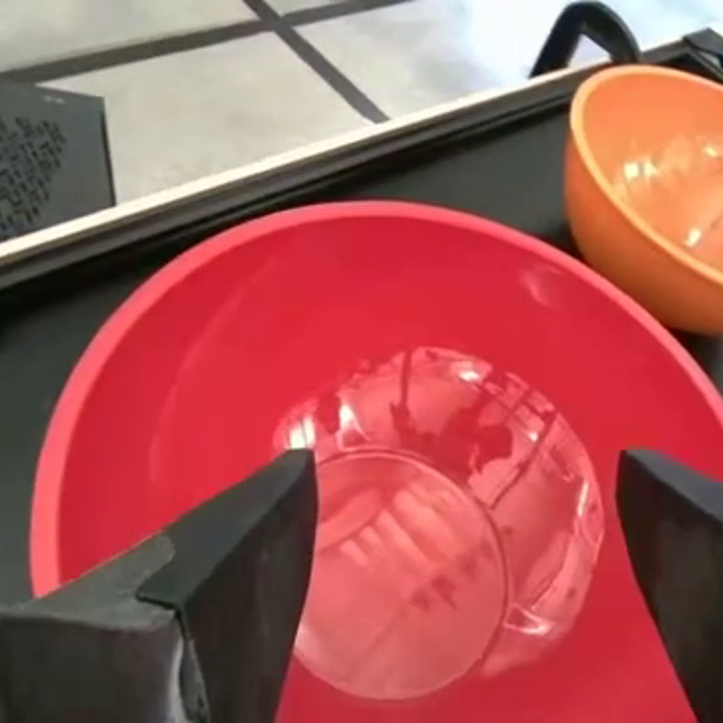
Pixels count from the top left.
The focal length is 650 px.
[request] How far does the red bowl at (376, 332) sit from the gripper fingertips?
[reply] About 0.197 meters from the red bowl at (376, 332).
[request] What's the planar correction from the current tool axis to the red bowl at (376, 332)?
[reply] It's 0.026 meters left and 0.032 meters down in the gripper's frame.
